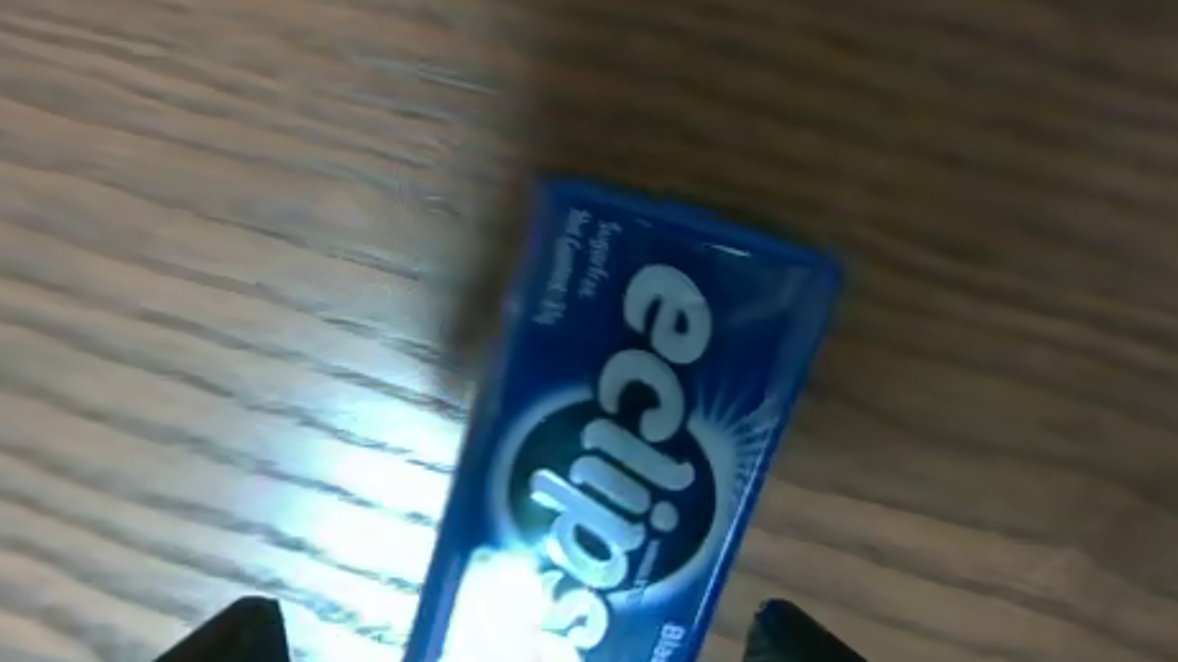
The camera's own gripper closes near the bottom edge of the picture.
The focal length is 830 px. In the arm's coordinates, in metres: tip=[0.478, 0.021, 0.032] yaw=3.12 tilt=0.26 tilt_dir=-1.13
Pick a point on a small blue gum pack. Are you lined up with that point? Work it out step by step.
Small blue gum pack: at (629, 476)
Where the gripper would land: (516, 574)
Offset right in the image ≈ 0.015 m
Offset up in the image ≈ 0.015 m
Image right, in the arm's axes = (cos(yaw), sin(yaw)) = (cos(3.12), sin(3.12)) = (-1.000, 0.022)
Image up, in the arm's axes = (-sin(yaw), cos(yaw)) = (-0.022, -1.000)
Move = offset right × image right + offset up × image up = 0.015 × (-1.000, 0.022) + 0.015 × (-0.022, -1.000) = (-0.015, -0.015) m
Target = tip + move = (0.478, 0.021) + (-0.015, -0.015) = (0.463, 0.006) m
Length of the move = √((-0.015)² + (-0.015)²) = 0.021 m
Lined up (within 0.02 m)? 0.021 ≥ 0.02, so no
